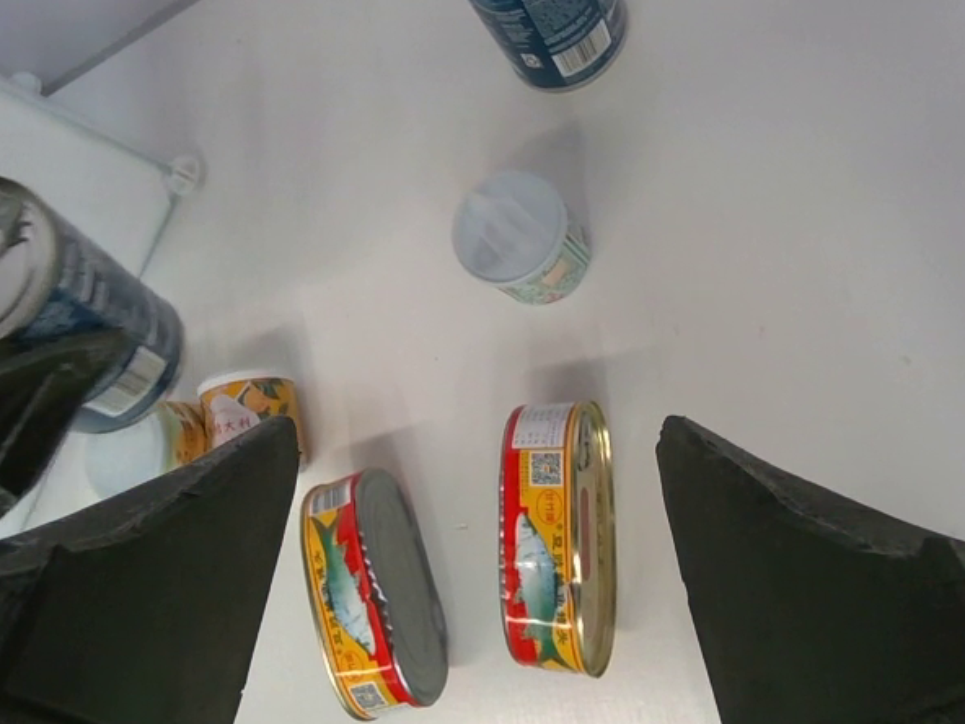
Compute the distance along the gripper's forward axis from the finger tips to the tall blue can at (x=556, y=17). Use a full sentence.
Projected onto the approach axis, the distance from the fingertips to the tall blue can at (x=556, y=17) comes to 0.295 m.
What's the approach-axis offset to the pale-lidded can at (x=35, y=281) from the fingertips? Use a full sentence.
Only counting the approach direction, the pale-lidded can at (x=35, y=281) is forward of the fingertip plane by 0.093 m.
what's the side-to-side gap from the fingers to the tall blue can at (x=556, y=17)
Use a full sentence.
The lateral shift required before the jaws line up with the tall blue can at (x=556, y=17) is 0.045 m right.
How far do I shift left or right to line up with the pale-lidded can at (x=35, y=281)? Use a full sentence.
For the fingers to line up with the pale-lidded can at (x=35, y=281), the hand should shift 0.169 m left.
